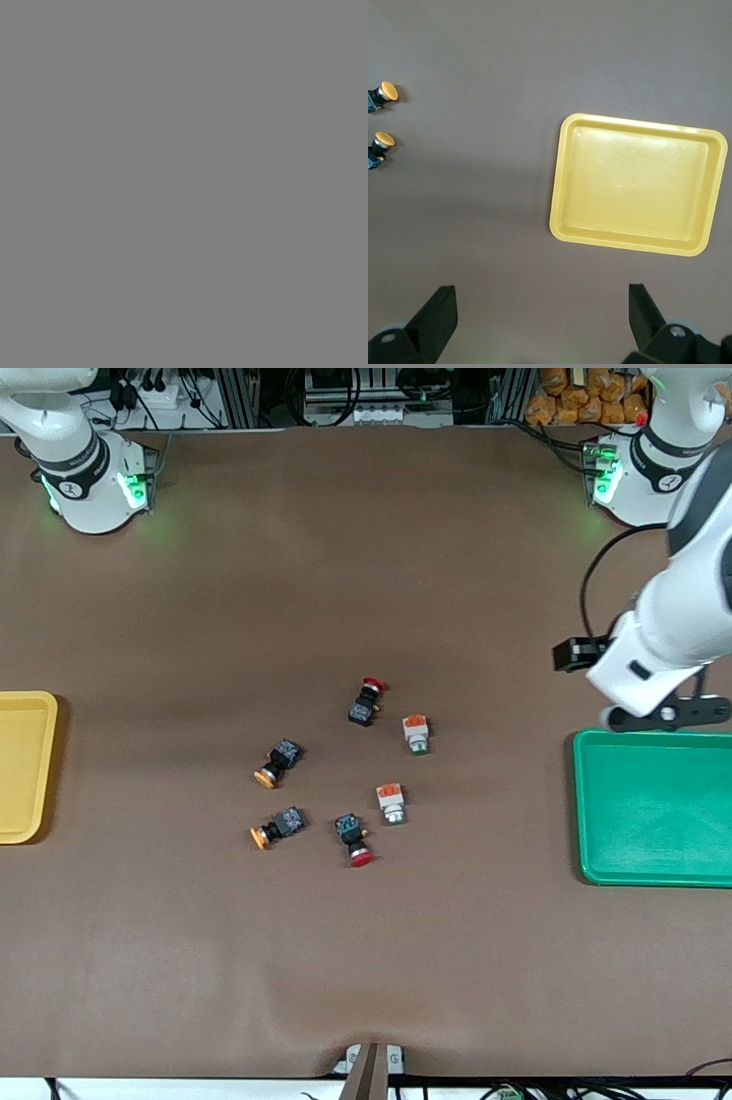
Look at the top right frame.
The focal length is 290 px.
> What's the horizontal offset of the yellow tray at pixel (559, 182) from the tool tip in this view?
Right: 0.9 cm.
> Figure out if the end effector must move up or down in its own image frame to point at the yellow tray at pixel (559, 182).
Up.
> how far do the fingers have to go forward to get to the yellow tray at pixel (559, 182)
43.6 cm.
